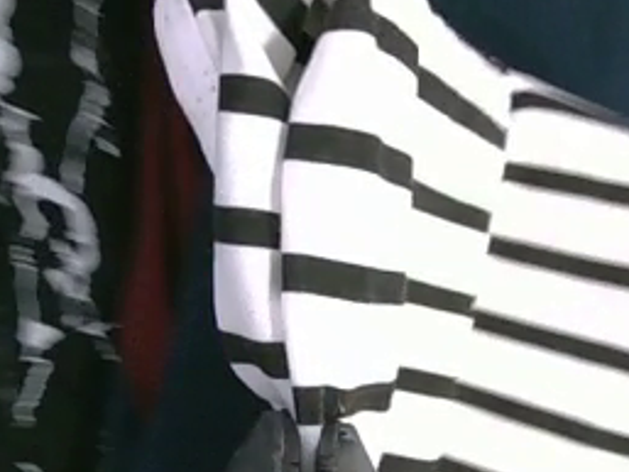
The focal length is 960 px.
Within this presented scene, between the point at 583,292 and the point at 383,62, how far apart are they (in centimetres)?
11.5

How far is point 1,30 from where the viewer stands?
24.1 cm

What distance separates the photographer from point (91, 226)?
0.256m

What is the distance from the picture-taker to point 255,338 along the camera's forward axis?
0.454ft

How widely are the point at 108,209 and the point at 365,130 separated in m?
0.136

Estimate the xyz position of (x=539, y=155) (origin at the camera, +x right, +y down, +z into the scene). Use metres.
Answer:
(0.055, -0.020, 0.236)

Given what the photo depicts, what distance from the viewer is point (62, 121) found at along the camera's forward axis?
250 millimetres

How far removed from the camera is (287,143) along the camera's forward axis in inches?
5.40

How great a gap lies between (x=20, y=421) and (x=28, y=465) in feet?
0.041

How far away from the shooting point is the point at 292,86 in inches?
5.62

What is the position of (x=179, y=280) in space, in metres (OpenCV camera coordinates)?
(-0.037, 0.012, 0.262)

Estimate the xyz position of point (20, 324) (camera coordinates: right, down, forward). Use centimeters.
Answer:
(-7.7, 2.3, 24.8)

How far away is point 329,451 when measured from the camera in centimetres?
12.1

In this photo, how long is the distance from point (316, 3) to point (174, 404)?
0.428 ft

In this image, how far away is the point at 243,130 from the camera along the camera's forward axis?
0.138 meters

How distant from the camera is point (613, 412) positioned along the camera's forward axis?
9.14 inches
